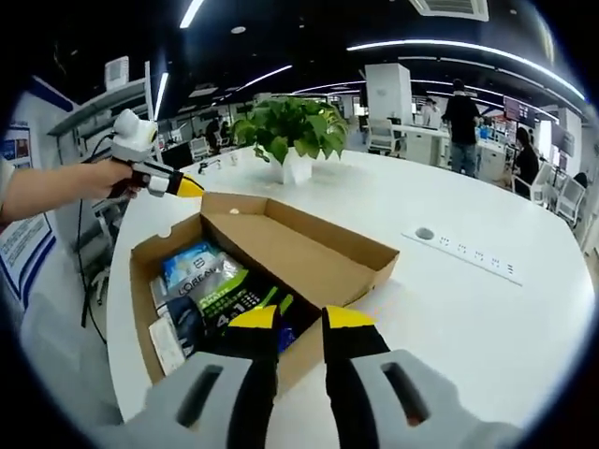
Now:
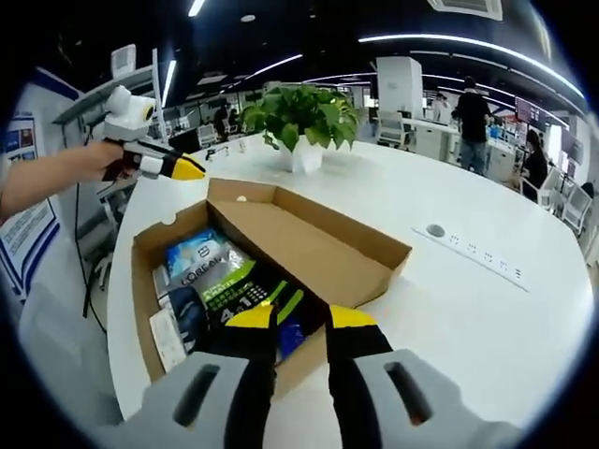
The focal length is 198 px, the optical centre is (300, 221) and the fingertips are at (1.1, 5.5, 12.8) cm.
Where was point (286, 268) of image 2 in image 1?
[278, 276]
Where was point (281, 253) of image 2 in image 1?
[272, 262]
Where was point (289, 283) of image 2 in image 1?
[280, 289]
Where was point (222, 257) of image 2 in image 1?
[217, 268]
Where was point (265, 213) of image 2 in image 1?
[257, 225]
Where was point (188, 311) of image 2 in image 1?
[186, 319]
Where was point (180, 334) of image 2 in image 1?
[178, 340]
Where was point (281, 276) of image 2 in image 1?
[272, 283]
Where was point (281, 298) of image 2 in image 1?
[273, 303]
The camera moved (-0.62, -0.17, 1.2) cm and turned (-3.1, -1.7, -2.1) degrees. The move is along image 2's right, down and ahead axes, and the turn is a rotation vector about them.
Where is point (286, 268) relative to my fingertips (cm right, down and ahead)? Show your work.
Same point in image 1: (278, 276)
Lens distortion: small
Without the rotation = (278, 276) rotated by (3.1, 1.7, 2.1) degrees = (282, 264)
Disparity in x = 282 - 286 = -4 px, too small to triangulate
Estimated depth ≈ 17.4 cm
Right of the camera ≈ -1.2 cm
Down from the camera ≈ 4.3 cm
Offset = (right, down, depth) - fingertips = (-1.2, 4.3, 17.4) - (1.1, 5.5, 12.8) = (-2.3, -1.2, 4.6) cm
Would closing now pinch that exact spot? no
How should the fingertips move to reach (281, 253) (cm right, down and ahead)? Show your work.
Same point in image 1: (272, 262)
Lens distortion: small
Without the rotation = (272, 262) rotated by (3.1, 1.7, 2.1) degrees = (277, 250)
Disparity in x = 277 - 281 = -4 px, too small to triangulate
Estimated depth ≈ 20.3 cm
Right of the camera = (x - centre x) · depth / focal length = (281 - 300) · 20.3 / 198 = -1.9 cm
Down from the camera = (y - centre y) · depth / focal length = (253 - 221) · 20.3 / 198 = 3.3 cm
Offset = (right, down, depth) - fingertips = (-1.9, 3.3, 20.3) - (1.1, 5.5, 12.8) = (-3.0, -2.2, 7.5) cm
Would closing now pinch that exact spot? no
